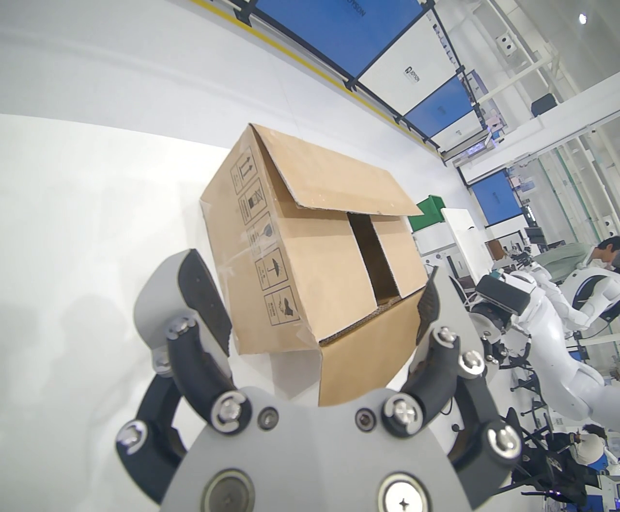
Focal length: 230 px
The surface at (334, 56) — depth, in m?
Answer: 2.355 meters.
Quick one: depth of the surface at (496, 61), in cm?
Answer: 402.7 centimeters.
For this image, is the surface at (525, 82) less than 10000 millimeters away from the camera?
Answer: Yes.
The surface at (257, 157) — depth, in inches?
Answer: 9.3 inches.
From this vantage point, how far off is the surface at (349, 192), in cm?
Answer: 28.9 centimeters.
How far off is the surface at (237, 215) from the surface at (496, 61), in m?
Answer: 6.340 meters.
